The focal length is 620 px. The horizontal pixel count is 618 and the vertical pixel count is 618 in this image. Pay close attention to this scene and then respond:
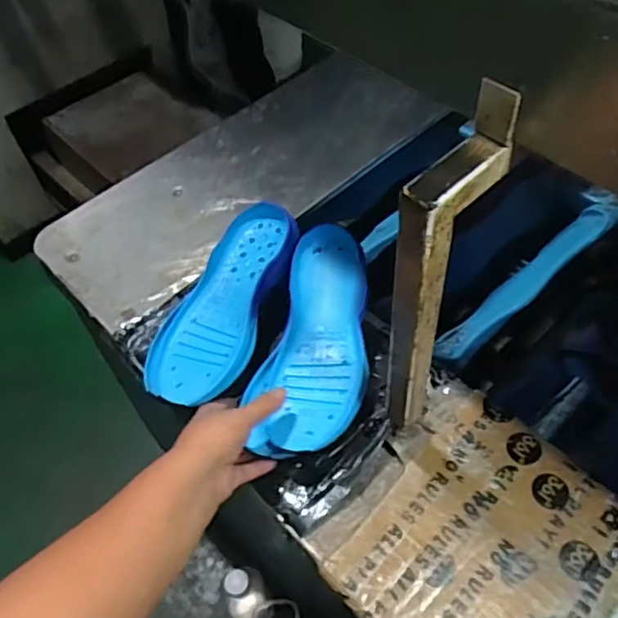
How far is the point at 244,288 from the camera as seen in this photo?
678 millimetres

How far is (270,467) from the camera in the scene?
1.953ft

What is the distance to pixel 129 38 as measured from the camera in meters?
1.611

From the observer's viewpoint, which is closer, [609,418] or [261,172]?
[609,418]

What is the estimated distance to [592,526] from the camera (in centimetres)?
56.6

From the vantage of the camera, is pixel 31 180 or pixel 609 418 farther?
pixel 31 180

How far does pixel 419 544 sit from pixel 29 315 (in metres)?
1.408

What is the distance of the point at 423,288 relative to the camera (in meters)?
0.413

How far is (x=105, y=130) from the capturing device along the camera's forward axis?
1463 millimetres

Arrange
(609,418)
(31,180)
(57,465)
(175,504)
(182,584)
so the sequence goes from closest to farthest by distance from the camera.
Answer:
(175,504) → (609,418) → (182,584) → (57,465) → (31,180)

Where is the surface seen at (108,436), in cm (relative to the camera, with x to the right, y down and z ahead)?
(-48.4, 30.7, 149.2)

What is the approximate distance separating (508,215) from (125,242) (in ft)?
1.806

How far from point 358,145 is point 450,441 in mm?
513

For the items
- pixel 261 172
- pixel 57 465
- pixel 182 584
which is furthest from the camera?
pixel 57 465

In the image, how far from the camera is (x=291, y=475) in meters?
0.598

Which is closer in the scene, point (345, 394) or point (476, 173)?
point (476, 173)

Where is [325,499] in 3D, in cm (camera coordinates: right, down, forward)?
(1.6, 18.0, 58.6)

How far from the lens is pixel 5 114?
1.512 meters

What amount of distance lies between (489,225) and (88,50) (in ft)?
3.859

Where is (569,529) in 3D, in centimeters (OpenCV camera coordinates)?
(23.8, 20.2, 56.6)

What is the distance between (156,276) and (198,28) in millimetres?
770

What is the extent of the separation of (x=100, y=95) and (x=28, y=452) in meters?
0.884

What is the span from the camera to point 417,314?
1.434 ft
